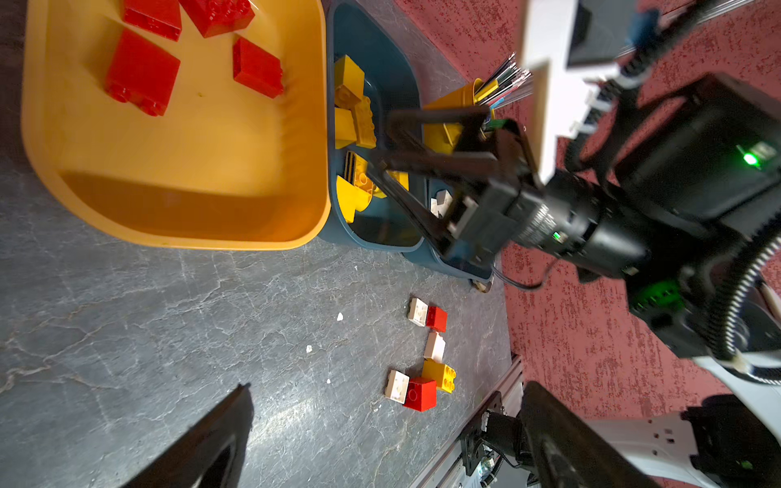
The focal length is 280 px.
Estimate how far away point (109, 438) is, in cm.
16.9
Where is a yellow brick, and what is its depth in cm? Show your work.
Pixel: (437, 371)
Edges: (423, 370), (454, 382)
Size in the image = √((454 - 423)² + (382 - 370)²) = 33 px
Physical size ≈ 4.8 cm
Distance from the camera = focal length × physical size / size in the image = 280 × 4.8 / 33 = 40.7 cm
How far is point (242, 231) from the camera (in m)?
0.236
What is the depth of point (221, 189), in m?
0.230
